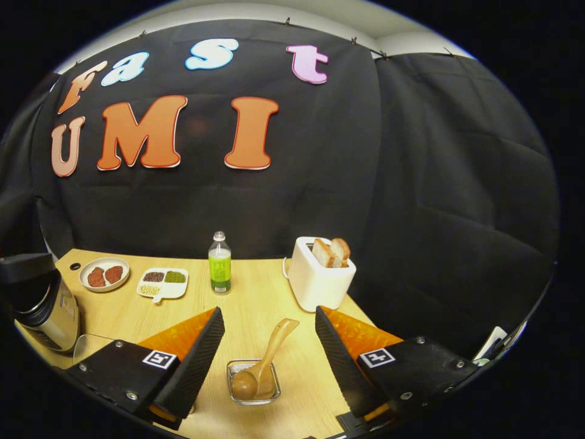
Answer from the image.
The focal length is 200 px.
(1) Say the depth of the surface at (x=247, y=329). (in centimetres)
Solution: The camera is 38.0 cm from the surface at (x=247, y=329).
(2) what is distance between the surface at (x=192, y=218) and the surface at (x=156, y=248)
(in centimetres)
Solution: Approximately 21.9 cm.
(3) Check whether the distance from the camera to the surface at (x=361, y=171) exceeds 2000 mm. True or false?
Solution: False
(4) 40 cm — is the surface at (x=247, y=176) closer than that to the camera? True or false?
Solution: False
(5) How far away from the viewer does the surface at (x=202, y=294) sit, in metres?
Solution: It's 0.474 m away.
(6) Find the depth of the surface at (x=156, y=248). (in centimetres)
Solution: The depth is 62.3 cm.
